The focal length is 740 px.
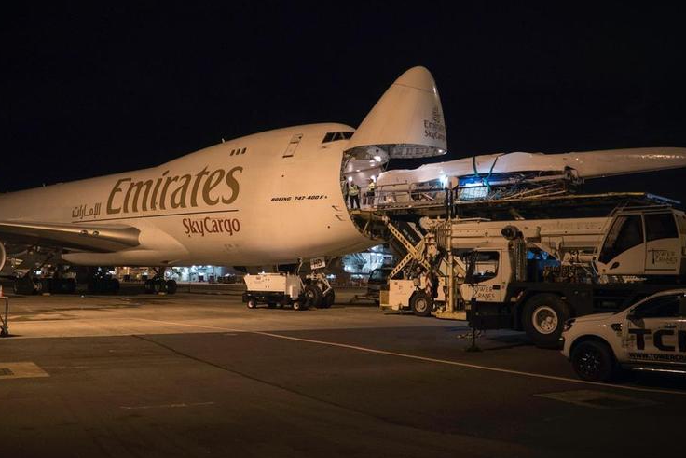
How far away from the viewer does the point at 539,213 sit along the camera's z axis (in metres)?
21.3

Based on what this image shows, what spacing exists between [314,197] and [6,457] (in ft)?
57.5

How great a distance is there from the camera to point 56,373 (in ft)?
37.3

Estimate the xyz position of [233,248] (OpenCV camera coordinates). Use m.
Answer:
(-3.96, 0.71, 26.54)

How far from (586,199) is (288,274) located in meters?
12.1

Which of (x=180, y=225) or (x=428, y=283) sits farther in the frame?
(x=180, y=225)

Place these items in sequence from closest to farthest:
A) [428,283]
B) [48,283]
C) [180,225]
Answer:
[428,283], [180,225], [48,283]

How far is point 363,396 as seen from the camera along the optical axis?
9.92m

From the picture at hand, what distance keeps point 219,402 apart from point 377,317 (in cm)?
1453

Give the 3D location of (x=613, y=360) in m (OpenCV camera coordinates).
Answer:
(4.01, 1.95, 11.16)

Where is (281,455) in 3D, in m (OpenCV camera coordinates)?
(-0.57, 2.08, 6.83)

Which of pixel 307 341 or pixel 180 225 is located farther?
pixel 180 225

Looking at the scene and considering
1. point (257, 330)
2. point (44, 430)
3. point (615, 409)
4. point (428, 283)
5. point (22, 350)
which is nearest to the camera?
point (44, 430)

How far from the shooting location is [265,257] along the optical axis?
85.8 feet

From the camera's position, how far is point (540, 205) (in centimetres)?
2007

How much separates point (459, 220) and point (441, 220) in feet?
3.01

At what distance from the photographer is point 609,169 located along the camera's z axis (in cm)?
1951

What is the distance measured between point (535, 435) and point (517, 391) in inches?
109

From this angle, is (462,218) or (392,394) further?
(462,218)

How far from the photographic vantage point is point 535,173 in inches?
824

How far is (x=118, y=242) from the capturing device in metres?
30.1

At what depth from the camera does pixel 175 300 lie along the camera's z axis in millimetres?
32587

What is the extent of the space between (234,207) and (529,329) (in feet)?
42.8
